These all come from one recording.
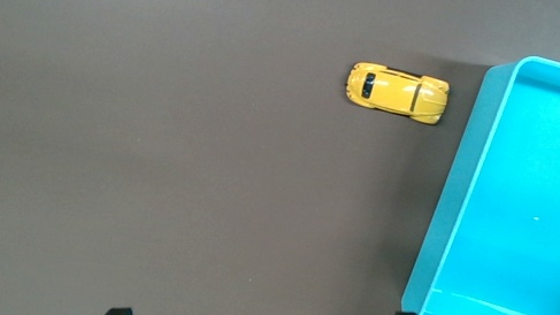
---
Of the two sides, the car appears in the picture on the right.
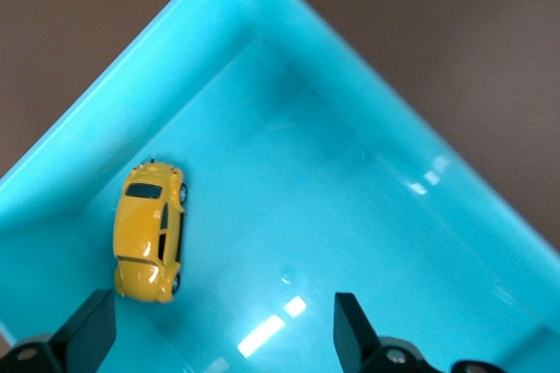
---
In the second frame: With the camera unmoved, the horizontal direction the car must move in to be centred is right.
